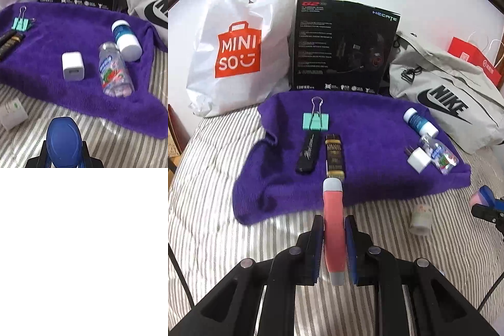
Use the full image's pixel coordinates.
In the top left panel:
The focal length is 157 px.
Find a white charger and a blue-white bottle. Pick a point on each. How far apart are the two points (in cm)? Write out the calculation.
White charger: at (73, 66), depth ~ 19.2 cm
Blue-white bottle: at (125, 39), depth ~ 20.6 cm
Gap across the image ~ 9.4 cm
Depth gap = 20.6 - 19.2 = 1.4 cm
Straight-line distance = sqrt(gap across the image**2 + depth gap**2) = sqrt(9.4**2 + 1.4**2) = 9.5 cm
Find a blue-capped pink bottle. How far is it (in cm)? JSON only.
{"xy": [64, 144], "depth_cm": 10.0}
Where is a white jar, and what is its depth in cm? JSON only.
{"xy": [12, 113], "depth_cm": 16.9}
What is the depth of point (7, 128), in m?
0.17
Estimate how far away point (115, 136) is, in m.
0.17
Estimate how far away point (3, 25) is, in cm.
31.0
